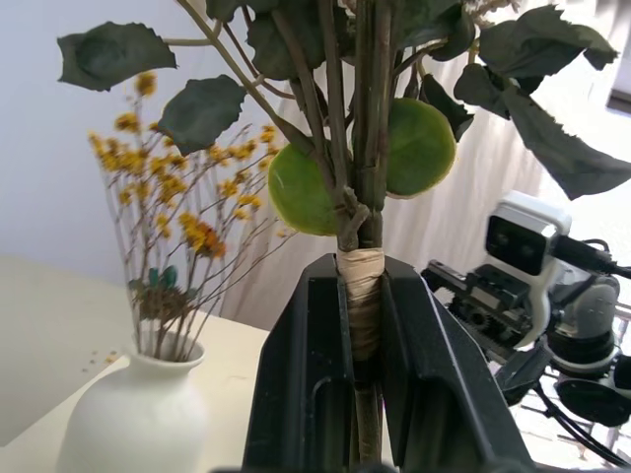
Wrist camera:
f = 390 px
### Locate the pale raffia wrap and estimate the distance from the camera (cm).
<360, 286>, 8 centimetres

### From the camera, how far is the spot at pixel <167, 123> (cm)? A rough figure will do. Digits only.
11

